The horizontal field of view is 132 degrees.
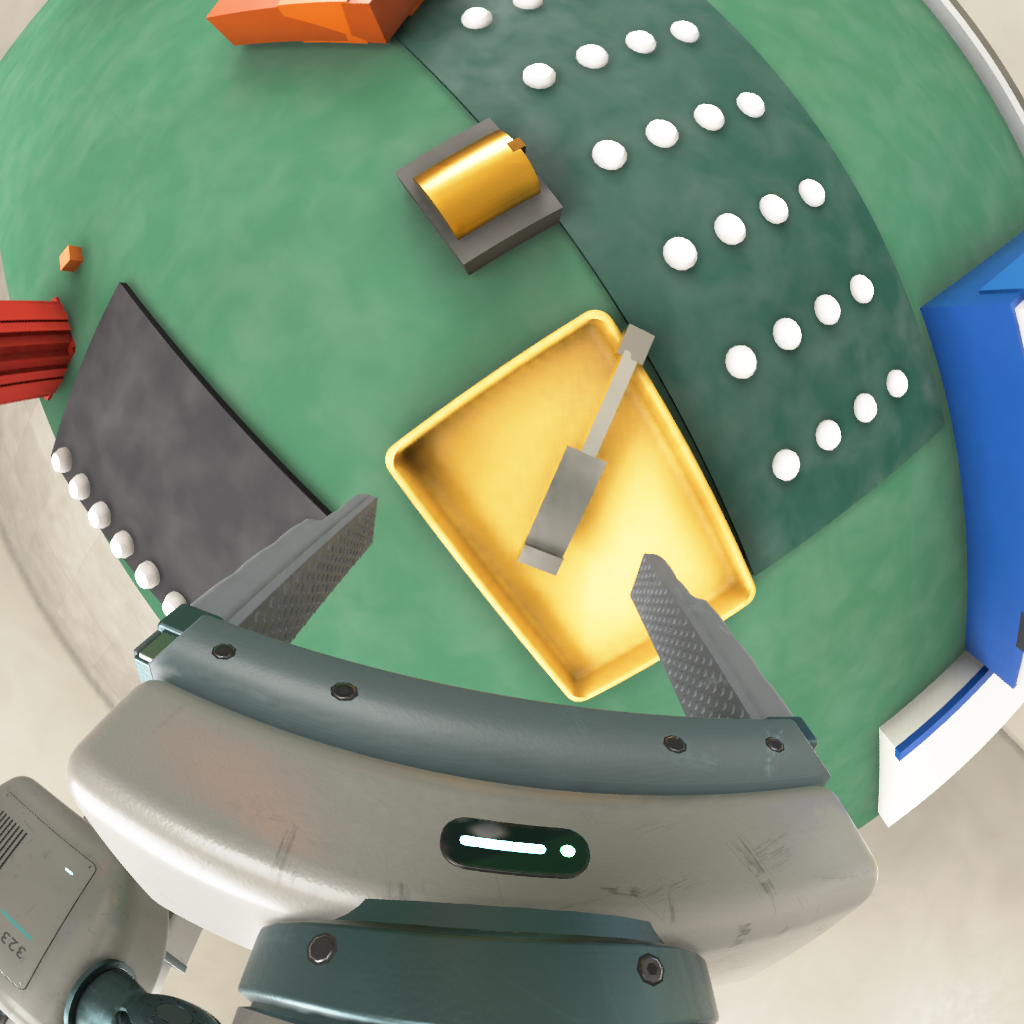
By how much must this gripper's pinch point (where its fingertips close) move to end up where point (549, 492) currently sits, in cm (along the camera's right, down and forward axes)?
(2.1, -2.7, 1.6)

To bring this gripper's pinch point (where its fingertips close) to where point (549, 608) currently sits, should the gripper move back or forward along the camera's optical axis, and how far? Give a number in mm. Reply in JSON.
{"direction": "forward", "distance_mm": 69}

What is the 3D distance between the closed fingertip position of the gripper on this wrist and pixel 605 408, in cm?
8.3

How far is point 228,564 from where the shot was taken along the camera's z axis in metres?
0.27

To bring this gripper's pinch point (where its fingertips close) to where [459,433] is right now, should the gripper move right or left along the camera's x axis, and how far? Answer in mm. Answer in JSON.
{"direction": "left", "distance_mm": 27}

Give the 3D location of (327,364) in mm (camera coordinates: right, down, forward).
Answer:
(-109, -87, 238)

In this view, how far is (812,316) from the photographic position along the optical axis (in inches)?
8.56

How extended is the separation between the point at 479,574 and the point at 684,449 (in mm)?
132

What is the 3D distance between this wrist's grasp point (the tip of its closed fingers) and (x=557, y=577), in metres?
0.07

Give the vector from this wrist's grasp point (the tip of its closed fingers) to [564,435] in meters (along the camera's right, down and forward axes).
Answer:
(0.031, -0.060, 0.037)

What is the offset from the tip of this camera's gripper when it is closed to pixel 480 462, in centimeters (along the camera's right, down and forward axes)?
(-1.6, -4.5, 4.2)

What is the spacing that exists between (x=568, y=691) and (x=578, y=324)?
217 millimetres

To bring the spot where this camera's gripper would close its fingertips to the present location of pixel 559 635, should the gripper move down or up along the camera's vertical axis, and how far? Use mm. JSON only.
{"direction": "down", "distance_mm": 64}

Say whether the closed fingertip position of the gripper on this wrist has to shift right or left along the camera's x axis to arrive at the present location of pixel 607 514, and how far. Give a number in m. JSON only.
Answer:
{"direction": "right", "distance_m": 0.058}

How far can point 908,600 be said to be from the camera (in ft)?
0.92

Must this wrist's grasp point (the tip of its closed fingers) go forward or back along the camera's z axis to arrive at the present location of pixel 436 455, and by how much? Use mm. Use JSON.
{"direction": "forward", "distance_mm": 42}

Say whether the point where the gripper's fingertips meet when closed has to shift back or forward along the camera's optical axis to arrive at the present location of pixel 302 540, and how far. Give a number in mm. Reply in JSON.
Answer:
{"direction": "back", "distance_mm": 70}

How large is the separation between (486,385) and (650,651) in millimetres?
192

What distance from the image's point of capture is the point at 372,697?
6.7 centimetres

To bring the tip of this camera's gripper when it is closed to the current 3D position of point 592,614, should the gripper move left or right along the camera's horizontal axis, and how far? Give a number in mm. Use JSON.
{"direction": "right", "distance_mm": 54}
